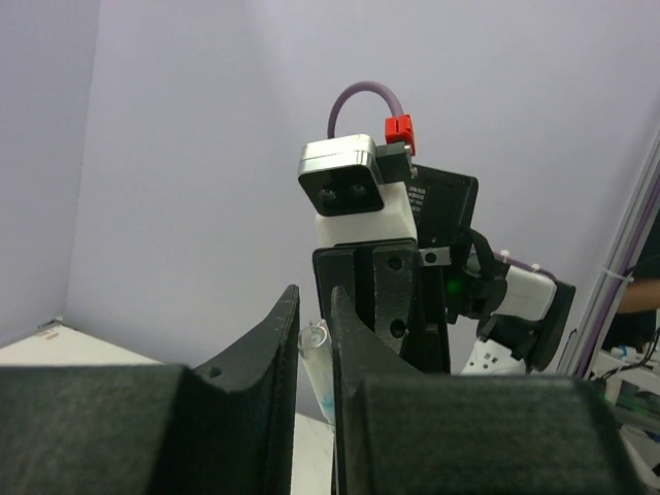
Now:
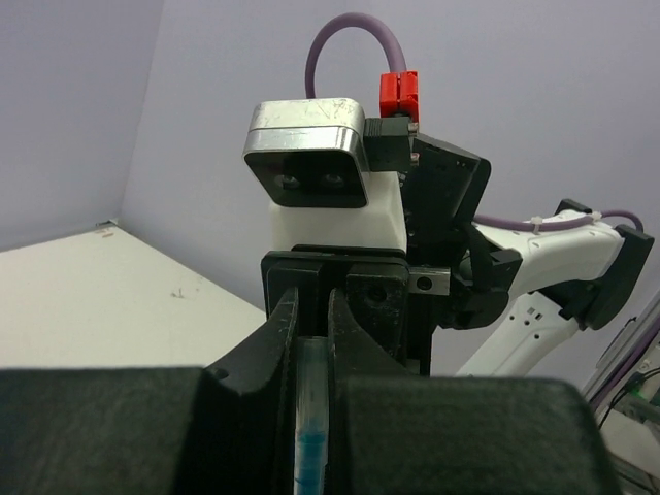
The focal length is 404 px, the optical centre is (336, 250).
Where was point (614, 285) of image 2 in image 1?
moved
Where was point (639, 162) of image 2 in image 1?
[547, 189]
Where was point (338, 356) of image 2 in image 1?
on the gripper
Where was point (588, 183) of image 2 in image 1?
[508, 213]
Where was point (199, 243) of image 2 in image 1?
[152, 328]
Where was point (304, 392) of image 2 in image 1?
moved
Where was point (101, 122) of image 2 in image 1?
[35, 222]
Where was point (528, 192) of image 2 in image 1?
hidden
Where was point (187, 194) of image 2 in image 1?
[133, 280]
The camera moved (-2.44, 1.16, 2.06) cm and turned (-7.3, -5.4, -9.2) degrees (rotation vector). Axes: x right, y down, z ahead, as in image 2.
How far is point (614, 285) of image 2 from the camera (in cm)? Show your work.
Match in image 1: it moved, so can't triangulate
Depth by eye ≈ 40.6 cm
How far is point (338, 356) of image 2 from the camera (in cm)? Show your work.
Match in image 1: it moves with the camera, so can't triangulate
Depth by eye ≈ 8.8 cm
